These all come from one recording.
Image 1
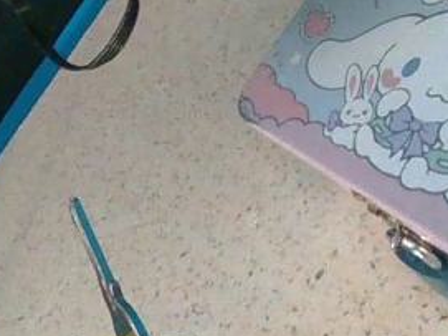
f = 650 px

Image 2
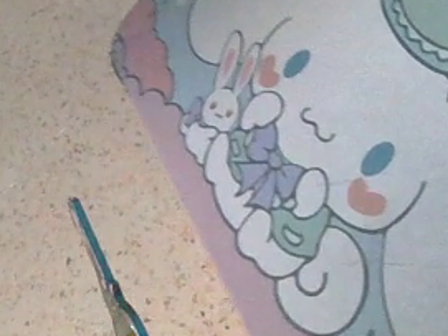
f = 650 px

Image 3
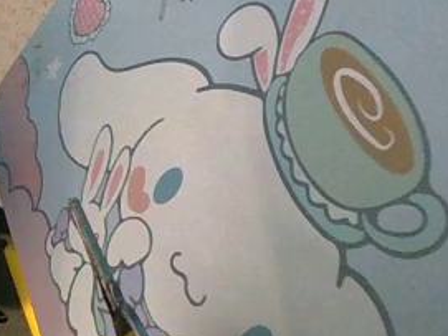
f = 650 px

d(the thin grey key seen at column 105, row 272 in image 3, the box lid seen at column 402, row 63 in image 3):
7 centimetres
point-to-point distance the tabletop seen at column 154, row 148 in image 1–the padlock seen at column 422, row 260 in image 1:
24 centimetres
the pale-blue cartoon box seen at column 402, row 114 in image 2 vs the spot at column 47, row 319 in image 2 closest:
the pale-blue cartoon box seen at column 402, row 114 in image 2
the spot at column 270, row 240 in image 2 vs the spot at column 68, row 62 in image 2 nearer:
the spot at column 270, row 240 in image 2
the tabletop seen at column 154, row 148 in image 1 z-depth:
45 centimetres
